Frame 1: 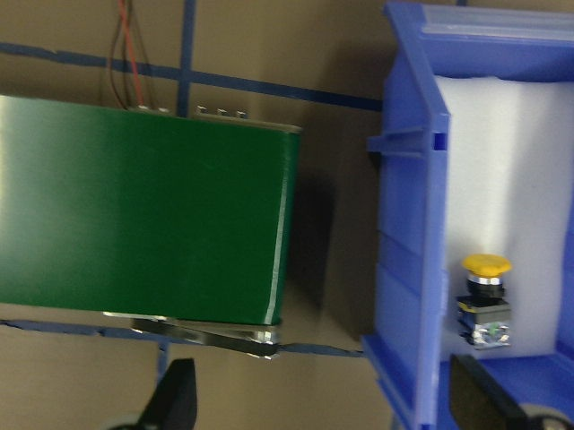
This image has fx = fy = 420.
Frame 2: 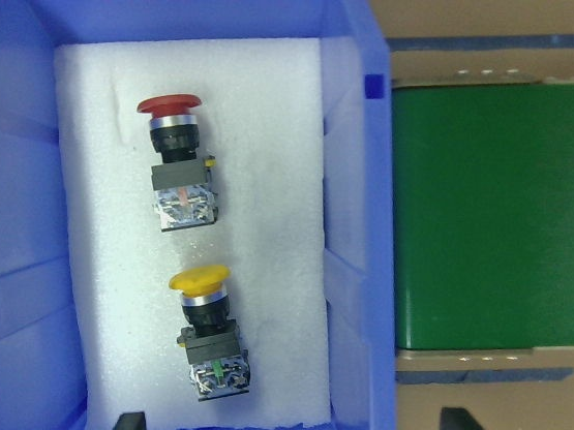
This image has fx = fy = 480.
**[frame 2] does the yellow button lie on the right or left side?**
left

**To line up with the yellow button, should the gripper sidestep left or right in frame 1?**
right

